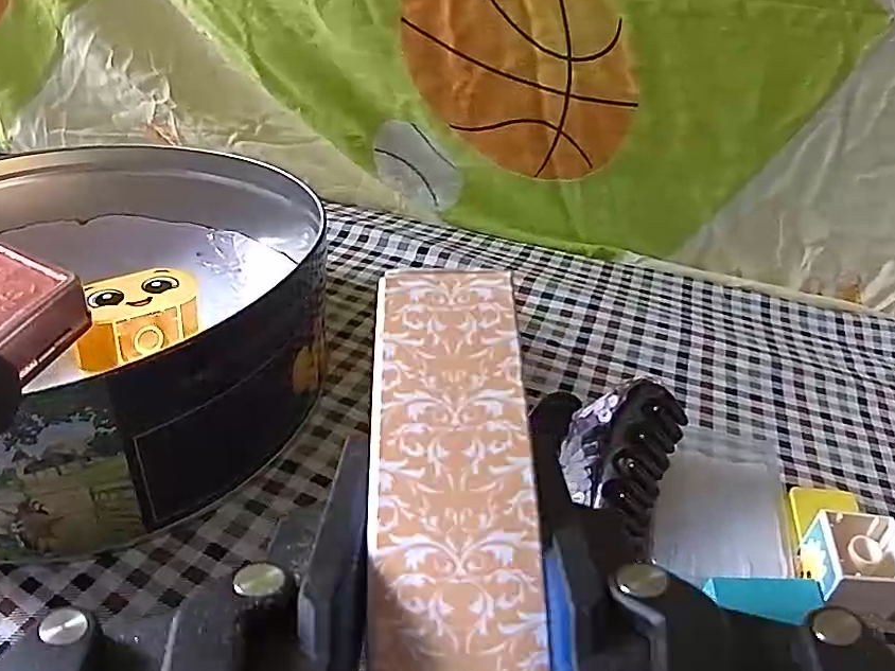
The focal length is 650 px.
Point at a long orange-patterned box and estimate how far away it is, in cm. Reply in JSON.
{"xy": [453, 492], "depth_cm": 9.3}
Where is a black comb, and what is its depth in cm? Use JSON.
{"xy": [633, 448], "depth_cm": 20.0}
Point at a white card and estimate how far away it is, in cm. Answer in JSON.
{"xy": [722, 500], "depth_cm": 21.0}
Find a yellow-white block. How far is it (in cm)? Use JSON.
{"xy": [855, 549], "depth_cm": 16.5}
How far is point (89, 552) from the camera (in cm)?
17.9
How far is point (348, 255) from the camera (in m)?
0.406
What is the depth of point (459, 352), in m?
0.111
